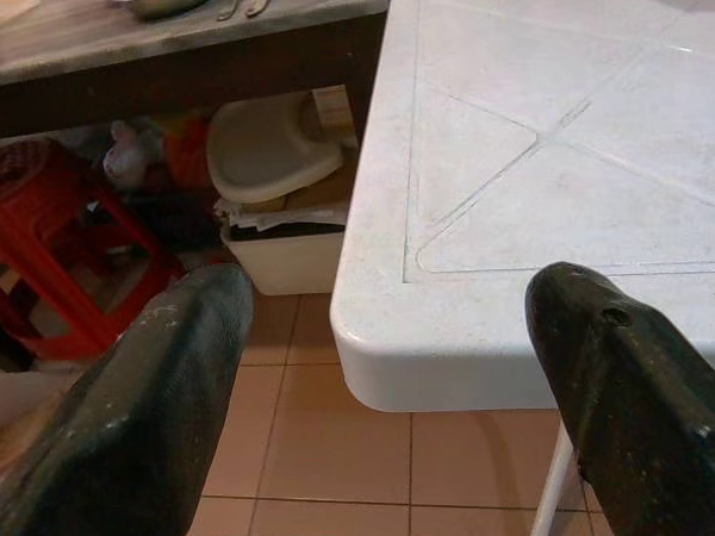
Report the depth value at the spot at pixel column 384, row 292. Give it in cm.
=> 18.3
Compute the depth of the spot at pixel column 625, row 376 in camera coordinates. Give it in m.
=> 0.068
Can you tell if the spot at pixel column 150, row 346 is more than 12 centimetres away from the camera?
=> No
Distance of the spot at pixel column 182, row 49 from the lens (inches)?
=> 19.7
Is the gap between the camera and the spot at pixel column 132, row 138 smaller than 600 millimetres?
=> No
